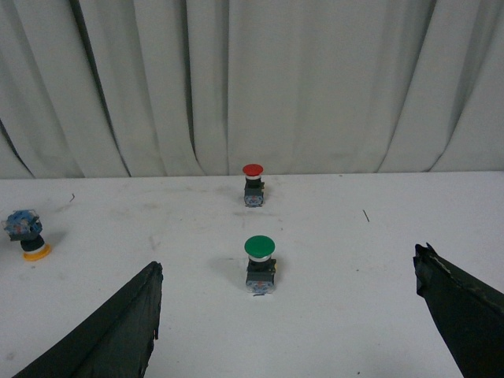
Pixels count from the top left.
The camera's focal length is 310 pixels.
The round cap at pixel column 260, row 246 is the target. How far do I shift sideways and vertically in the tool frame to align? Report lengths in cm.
0.1 to the right and 18.6 down
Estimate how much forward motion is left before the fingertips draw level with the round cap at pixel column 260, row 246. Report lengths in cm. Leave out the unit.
23.3
